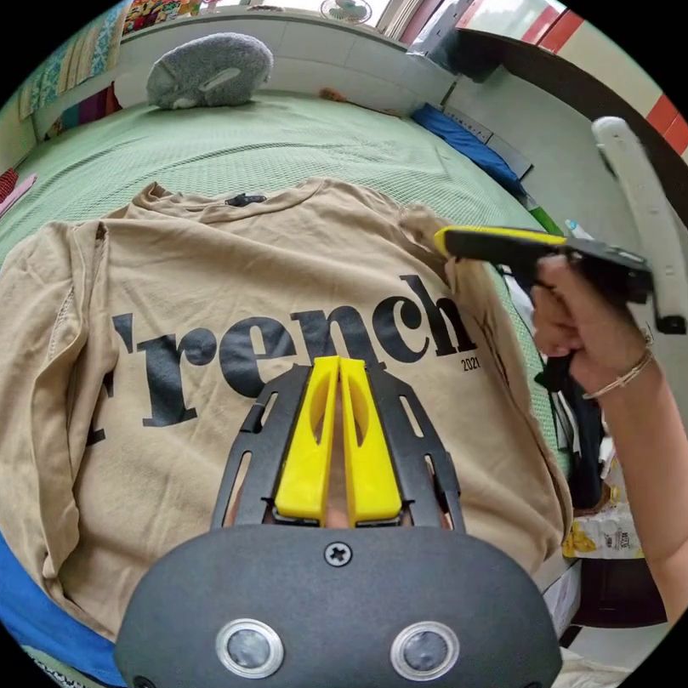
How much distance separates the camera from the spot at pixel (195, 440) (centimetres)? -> I'd estimate 13.4 centimetres.
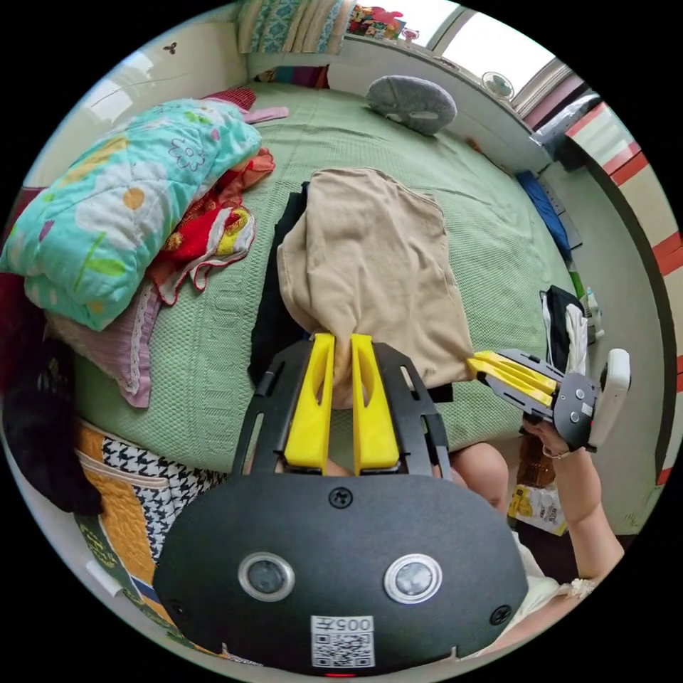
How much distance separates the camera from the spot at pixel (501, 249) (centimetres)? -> I'd estimate 48.3 centimetres.
